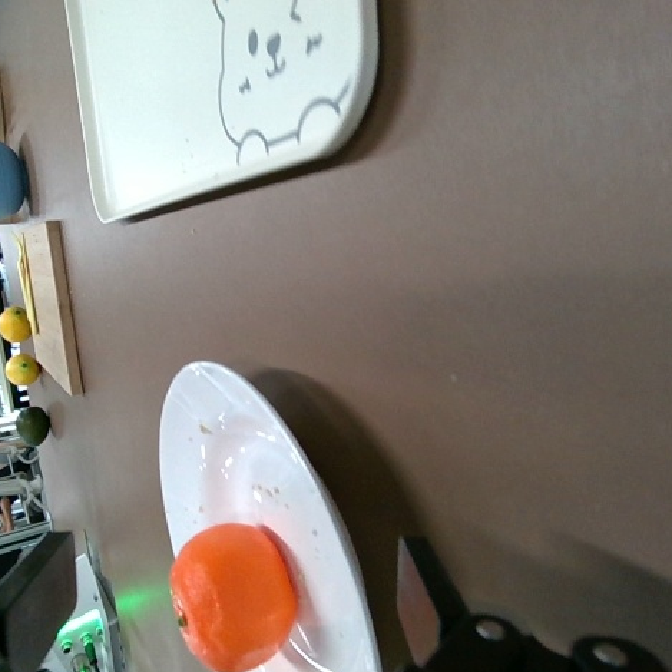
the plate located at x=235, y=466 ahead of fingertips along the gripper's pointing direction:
16.6 cm
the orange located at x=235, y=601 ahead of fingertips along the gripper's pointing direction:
10.7 cm
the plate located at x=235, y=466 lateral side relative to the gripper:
left
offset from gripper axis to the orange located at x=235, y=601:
left 1.0 cm / down 8.2 cm
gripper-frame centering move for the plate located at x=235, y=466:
left 1.3 cm / down 3.1 cm
